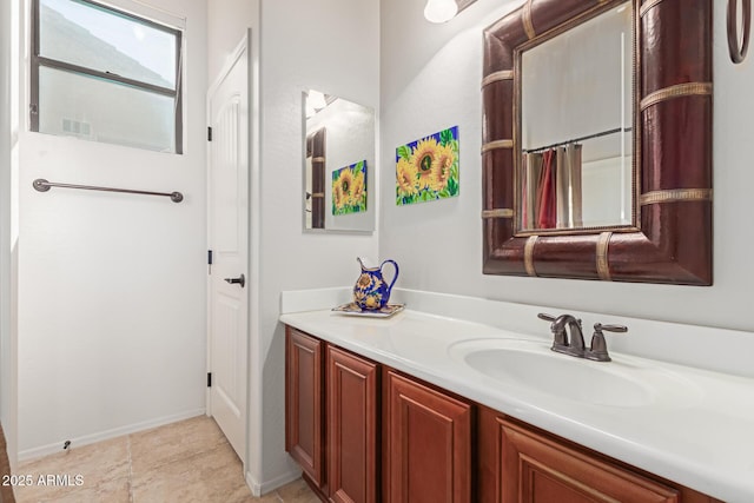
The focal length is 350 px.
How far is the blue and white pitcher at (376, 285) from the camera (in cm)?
161.9
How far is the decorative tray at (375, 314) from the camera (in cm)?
159.8
